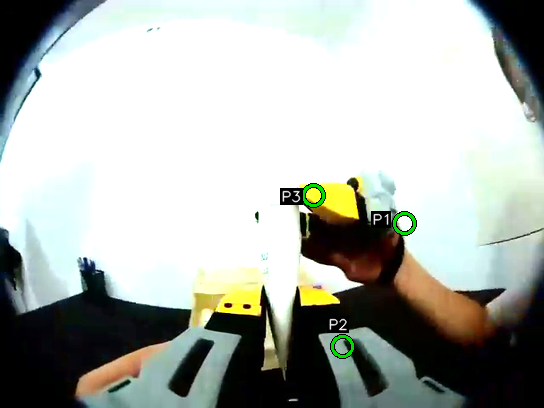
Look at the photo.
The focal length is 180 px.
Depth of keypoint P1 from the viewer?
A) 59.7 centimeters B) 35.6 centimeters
A) 59.7 centimeters

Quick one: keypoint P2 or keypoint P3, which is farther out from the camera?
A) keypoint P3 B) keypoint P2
A) keypoint P3

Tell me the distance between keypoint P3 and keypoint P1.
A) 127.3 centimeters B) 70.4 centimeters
B) 70.4 centimeters

